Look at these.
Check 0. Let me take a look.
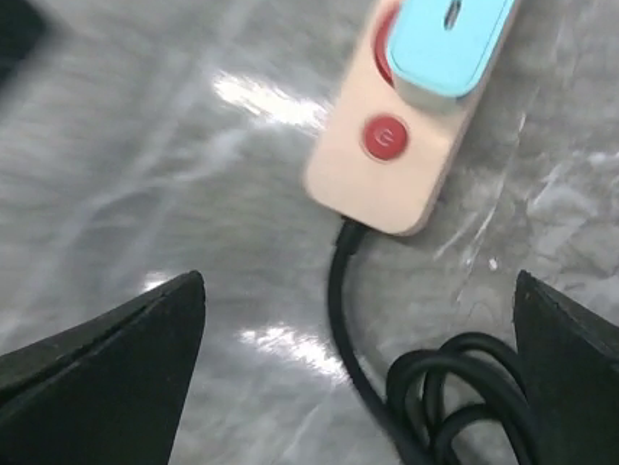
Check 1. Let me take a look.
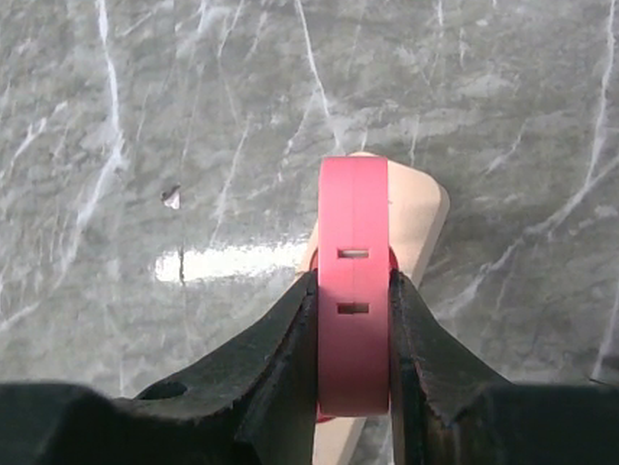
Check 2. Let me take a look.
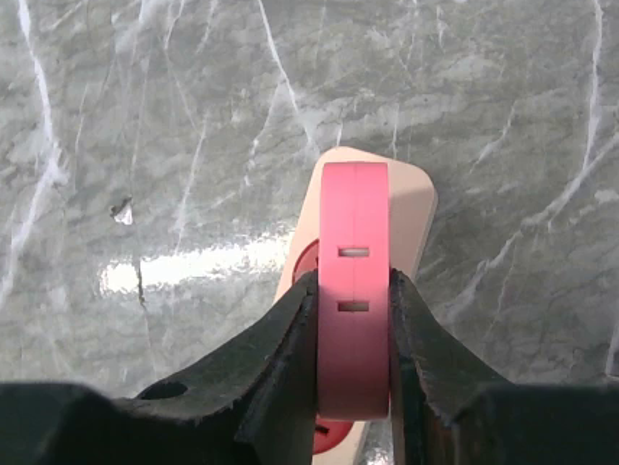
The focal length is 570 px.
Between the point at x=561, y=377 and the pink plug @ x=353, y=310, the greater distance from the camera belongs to the point at x=561, y=377.
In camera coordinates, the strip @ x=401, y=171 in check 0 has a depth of 20 cm.
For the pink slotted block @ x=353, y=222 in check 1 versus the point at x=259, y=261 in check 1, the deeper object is the point at x=259, y=261 in check 1.
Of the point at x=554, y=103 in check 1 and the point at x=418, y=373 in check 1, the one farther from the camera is the point at x=554, y=103 in check 1.
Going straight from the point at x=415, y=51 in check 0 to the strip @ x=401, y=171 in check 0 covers 5 cm.
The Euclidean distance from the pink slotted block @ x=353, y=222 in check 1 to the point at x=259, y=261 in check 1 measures 15 cm.
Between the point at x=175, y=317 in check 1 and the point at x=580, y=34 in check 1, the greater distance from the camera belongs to the point at x=175, y=317 in check 1.
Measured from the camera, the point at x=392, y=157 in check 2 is 23 cm away.
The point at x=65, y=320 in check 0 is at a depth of 26 cm.
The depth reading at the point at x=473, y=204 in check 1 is 24 cm.
